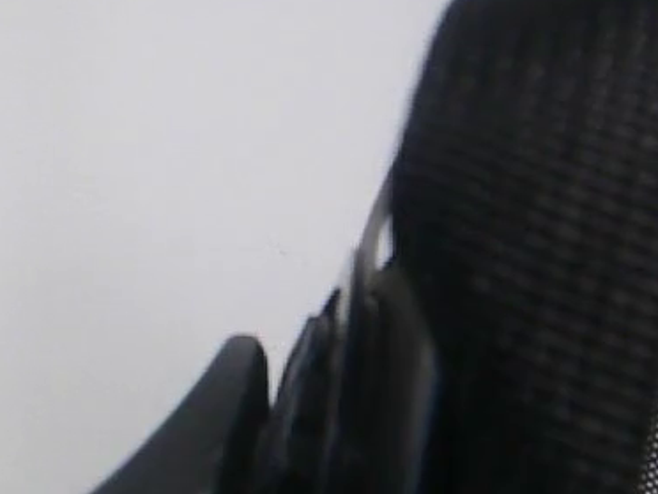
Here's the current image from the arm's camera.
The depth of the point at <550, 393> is 7 cm.
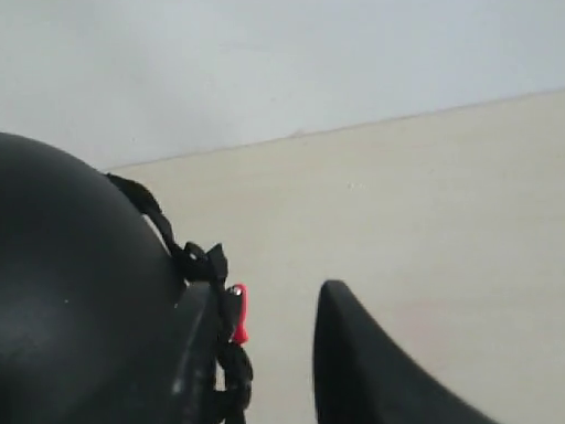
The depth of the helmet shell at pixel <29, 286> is 17 cm.
